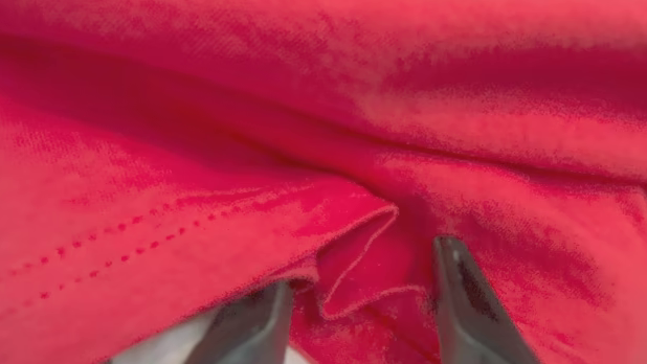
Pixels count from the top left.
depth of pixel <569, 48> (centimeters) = 9.0
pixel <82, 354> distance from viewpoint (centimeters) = 7.9
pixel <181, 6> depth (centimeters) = 7.9
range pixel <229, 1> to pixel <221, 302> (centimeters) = 4.9
